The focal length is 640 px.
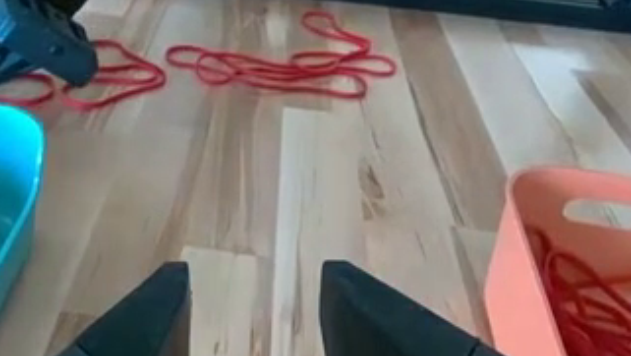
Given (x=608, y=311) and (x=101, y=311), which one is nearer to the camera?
(x=101, y=311)

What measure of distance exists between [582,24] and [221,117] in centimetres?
37.5

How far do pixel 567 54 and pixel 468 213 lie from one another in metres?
0.261

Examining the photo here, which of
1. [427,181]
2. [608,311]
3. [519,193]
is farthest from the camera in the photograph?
[427,181]

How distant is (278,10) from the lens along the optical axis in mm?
548

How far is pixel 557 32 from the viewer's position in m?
0.593

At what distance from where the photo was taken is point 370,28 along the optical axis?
542 mm

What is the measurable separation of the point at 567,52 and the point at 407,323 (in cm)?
52.5

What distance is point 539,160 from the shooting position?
0.411 metres

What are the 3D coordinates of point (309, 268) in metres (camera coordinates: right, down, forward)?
(-0.004, 0.042, 0.299)

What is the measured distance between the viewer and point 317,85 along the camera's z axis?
1.466 ft

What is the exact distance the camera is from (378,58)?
49.7 cm

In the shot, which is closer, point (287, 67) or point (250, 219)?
point (250, 219)

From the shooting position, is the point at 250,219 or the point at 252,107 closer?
the point at 250,219

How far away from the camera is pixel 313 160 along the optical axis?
1.218 ft

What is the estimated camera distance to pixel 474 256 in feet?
1.073

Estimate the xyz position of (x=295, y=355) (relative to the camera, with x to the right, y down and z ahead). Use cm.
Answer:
(-0.9, 7.1, 25.7)

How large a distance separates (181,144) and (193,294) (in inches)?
4.58

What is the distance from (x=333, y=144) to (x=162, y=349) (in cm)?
32.1

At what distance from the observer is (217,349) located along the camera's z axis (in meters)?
0.251

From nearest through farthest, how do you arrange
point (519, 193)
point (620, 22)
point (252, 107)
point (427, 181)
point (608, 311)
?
point (519, 193)
point (608, 311)
point (427, 181)
point (252, 107)
point (620, 22)

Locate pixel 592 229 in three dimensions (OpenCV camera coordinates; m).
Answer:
(0.118, 0.022, 0.300)

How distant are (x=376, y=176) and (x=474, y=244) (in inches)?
2.60
